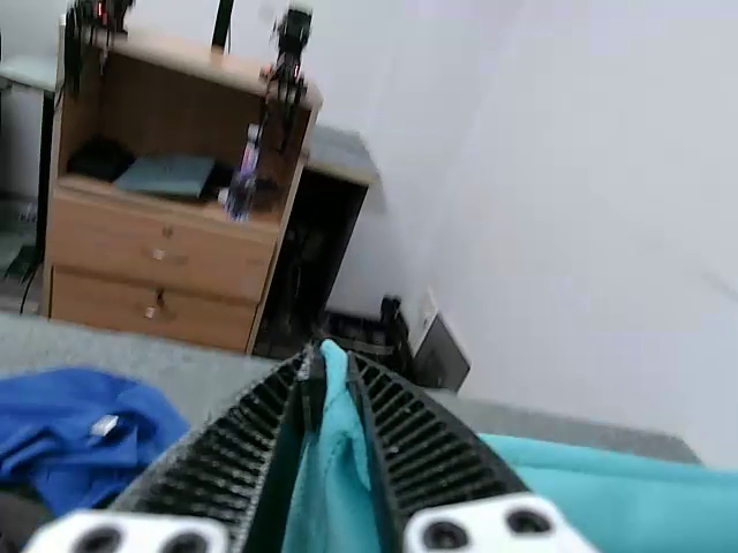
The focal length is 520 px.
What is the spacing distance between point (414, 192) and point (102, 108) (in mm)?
985

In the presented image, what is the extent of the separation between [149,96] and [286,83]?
0.407m

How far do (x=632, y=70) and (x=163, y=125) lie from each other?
1.204m

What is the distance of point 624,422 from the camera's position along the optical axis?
2.968ft

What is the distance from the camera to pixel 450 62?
164.3 centimetres

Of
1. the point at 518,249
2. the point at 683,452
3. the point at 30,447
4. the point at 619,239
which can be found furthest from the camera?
the point at 518,249

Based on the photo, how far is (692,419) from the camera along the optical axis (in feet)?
2.577

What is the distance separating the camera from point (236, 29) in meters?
1.673

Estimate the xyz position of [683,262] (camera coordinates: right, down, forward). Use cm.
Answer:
(52.8, -1.3, 84.7)

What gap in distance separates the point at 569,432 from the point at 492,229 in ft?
2.621

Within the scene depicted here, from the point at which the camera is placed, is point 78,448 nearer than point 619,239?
Yes

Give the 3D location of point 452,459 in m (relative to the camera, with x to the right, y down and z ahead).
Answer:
(0.017, 0.032, 0.090)

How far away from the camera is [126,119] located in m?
1.505

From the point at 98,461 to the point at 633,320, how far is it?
855mm

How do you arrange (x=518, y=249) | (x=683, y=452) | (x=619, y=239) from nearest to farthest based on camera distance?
(x=683, y=452), (x=619, y=239), (x=518, y=249)

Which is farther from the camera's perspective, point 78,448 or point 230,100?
point 230,100

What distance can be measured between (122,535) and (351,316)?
1.901m

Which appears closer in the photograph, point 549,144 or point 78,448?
point 78,448

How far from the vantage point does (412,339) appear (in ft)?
5.976

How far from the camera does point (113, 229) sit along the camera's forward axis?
135.9 cm

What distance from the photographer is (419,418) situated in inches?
3.95

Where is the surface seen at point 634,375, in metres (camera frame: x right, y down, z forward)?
(0.479, 0.179, 0.901)

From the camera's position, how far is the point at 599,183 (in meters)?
1.059
